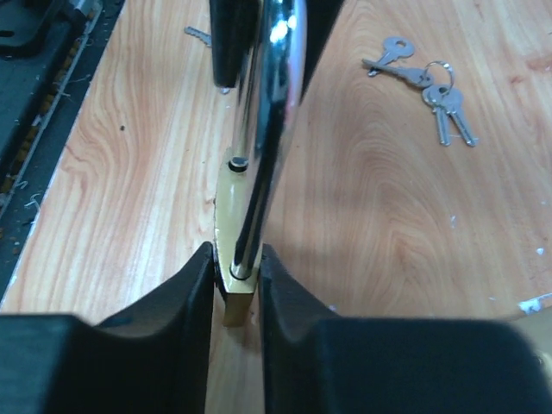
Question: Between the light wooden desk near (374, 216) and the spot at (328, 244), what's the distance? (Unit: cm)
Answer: 2.8 cm.

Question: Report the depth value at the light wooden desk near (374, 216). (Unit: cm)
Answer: 18.0 cm.

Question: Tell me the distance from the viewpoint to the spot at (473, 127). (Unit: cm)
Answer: 21.3 cm.

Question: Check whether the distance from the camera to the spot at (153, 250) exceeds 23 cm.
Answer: No.

